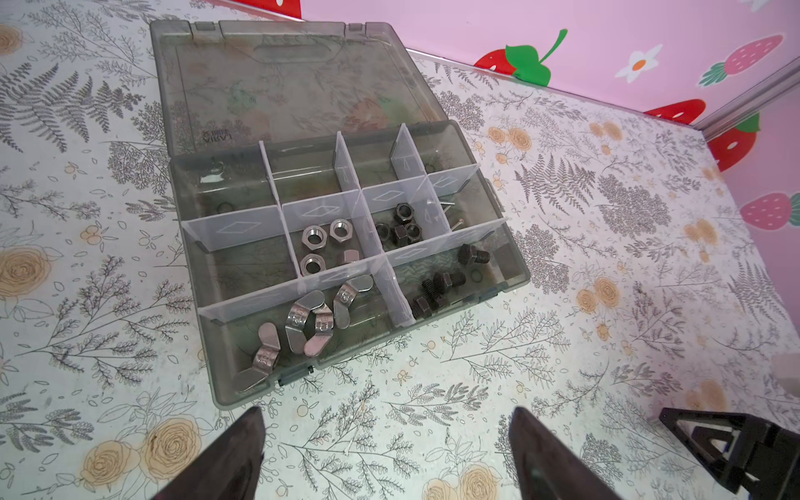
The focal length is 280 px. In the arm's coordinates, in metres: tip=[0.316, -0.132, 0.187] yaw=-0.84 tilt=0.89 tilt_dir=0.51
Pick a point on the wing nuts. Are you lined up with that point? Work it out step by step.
Wing nuts: at (303, 320)
Where the gripper would land, going straight down: (342, 396)
Error right in the picture ≈ -0.039 m
Error up in the picture ≈ 0.058 m
Picture right, in the arm's axes = (cos(yaw), sin(yaw)) = (cos(-0.84), sin(-0.84)) = (0.667, -0.745)
Picture up, in the arm's axes = (-sin(yaw), cos(yaw)) = (0.745, 0.667)
Move = error right * picture right + error up * picture up = -0.039 * (0.667, -0.745) + 0.058 * (0.745, 0.667) = (0.017, 0.068) m
Target = tip + move = (0.316, -0.132) + (0.017, 0.068) = (0.333, -0.064) m
Length of the move = sqrt(0.017^2 + 0.068^2) = 0.070 m
Lined up (within 0.02 m)? 0.070 >= 0.02, so no
